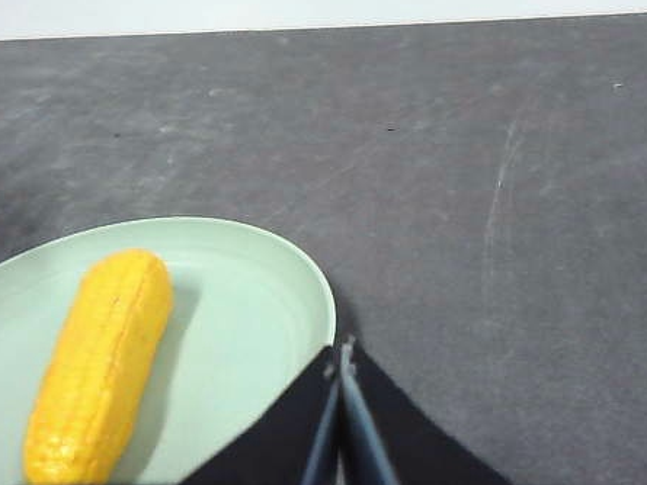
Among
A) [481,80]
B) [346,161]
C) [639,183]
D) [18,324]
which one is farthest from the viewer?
[481,80]

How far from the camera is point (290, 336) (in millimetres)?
312

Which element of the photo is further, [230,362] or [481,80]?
[481,80]

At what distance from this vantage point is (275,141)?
512 mm

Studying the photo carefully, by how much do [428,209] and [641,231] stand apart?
122mm

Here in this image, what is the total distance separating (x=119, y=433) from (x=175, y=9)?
2.085 feet

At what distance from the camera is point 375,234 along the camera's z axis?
39.0 centimetres

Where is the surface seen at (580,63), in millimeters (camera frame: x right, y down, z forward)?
(235, -164, 592)

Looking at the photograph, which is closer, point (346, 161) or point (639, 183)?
point (639, 183)

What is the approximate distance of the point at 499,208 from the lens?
400 mm

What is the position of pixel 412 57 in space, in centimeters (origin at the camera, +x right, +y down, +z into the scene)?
(8.8, -18.4, 64.6)

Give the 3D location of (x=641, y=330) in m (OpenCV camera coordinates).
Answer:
(0.148, 0.041, 0.302)

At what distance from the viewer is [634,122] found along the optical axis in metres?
0.481

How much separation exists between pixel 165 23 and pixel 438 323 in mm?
609

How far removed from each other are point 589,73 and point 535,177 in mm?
204

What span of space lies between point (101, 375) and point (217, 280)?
0.105 m

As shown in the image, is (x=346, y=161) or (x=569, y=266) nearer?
(x=569, y=266)

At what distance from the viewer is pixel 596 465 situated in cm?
24.6

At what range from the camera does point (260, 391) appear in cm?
28.8

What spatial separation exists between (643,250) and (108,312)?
10.82 inches

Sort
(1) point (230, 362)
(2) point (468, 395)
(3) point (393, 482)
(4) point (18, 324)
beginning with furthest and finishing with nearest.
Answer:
1. (4) point (18, 324)
2. (1) point (230, 362)
3. (2) point (468, 395)
4. (3) point (393, 482)

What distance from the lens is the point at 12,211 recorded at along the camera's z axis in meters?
0.452

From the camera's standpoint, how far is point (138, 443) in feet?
0.889
